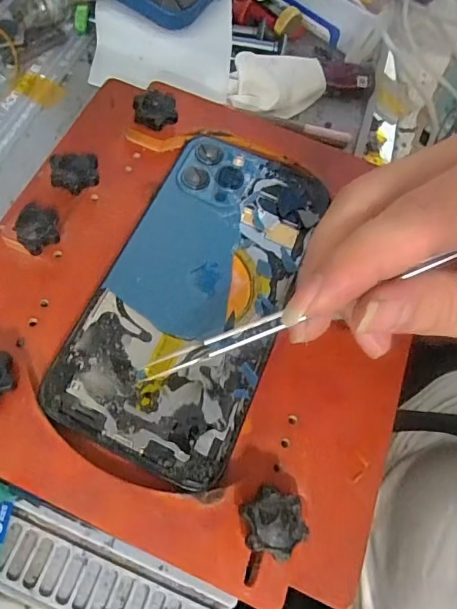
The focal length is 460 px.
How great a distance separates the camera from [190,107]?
0.245m

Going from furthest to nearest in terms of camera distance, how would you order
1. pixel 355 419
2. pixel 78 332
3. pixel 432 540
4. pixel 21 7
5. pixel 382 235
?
pixel 432 540 > pixel 21 7 > pixel 355 419 > pixel 78 332 > pixel 382 235

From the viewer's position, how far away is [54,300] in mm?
194

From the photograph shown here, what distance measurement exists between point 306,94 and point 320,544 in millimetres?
241

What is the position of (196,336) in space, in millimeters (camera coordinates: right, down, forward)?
(-15, 13, 194)

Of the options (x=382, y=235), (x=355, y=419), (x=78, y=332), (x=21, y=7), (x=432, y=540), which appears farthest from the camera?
(x=432, y=540)

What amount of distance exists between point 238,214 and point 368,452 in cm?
11.8

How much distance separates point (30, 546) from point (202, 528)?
65 mm

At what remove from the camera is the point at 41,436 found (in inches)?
6.50

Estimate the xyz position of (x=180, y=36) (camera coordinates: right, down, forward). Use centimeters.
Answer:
(-3.1, -16.3, 27.1)

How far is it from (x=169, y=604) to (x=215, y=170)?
18.8cm

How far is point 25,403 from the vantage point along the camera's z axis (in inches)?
6.63

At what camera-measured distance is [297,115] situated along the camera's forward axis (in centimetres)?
28.5

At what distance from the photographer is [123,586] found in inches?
6.71

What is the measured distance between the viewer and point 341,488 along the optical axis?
193 mm

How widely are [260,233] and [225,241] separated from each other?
0.019 meters

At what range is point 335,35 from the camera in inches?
11.68

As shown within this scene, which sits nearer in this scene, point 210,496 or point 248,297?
point 210,496

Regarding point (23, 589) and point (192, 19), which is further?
point (192, 19)

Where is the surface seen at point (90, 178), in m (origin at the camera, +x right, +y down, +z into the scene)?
(-0.064, -0.058, 0.201)

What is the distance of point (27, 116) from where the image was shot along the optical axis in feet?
0.784

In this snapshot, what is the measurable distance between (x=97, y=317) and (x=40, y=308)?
28 mm

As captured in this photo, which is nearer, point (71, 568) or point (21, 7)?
point (71, 568)
